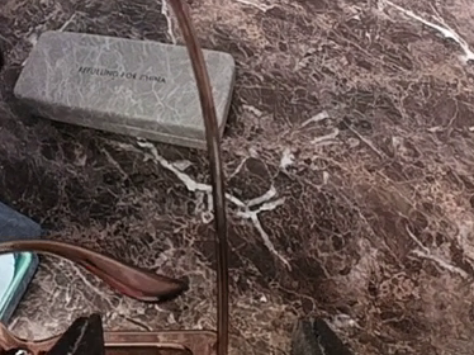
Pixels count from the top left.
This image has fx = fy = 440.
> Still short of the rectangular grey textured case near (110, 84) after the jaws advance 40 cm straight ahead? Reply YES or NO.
NO.
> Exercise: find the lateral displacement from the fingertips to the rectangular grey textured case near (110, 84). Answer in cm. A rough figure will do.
That's 6 cm left.
